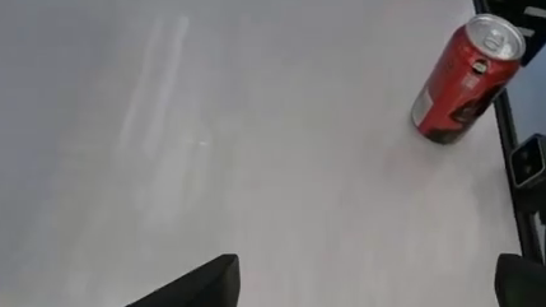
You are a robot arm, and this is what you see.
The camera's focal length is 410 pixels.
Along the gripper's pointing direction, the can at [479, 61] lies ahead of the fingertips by 27cm.
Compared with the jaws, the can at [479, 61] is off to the right.
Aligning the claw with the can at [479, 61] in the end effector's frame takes 12cm right and 5cm up.
